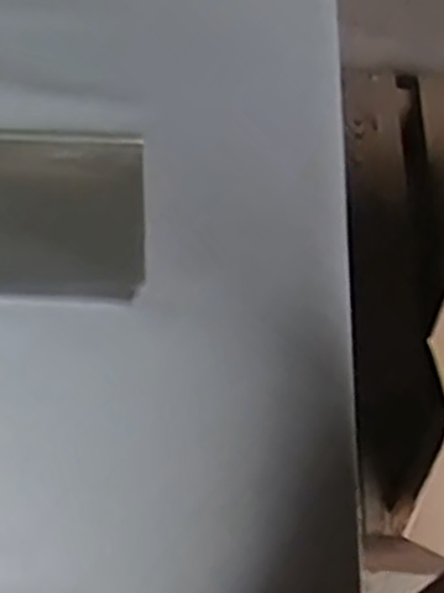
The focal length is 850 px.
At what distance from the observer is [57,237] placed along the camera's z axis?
0.654 m

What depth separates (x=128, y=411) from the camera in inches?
22.75

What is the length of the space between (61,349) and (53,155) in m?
0.188

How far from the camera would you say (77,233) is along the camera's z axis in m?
0.657

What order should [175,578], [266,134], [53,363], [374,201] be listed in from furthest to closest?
1. [374,201]
2. [266,134]
3. [53,363]
4. [175,578]

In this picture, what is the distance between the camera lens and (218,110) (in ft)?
2.355

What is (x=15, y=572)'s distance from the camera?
507mm

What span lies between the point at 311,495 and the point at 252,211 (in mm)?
242

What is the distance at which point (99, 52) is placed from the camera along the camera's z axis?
728 millimetres

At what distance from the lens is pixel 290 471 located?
21.76 inches

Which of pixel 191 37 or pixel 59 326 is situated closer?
pixel 59 326

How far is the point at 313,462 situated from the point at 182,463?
0.086 m

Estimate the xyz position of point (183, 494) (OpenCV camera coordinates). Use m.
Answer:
(-0.025, 0.125, 0.543)

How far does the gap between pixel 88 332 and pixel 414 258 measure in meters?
1.101

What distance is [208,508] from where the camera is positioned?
0.537m

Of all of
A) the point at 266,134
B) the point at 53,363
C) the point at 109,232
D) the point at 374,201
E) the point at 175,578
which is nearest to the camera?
the point at 175,578

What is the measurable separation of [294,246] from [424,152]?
1124 mm

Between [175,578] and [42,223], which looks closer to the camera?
[175,578]

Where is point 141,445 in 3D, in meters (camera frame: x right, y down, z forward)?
(-0.053, 0.098, 0.565)

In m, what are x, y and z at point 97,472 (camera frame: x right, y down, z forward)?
(-0.081, 0.113, 0.550)

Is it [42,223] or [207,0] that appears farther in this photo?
[207,0]

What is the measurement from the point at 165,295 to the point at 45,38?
279mm

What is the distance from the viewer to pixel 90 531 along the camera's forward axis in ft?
1.719
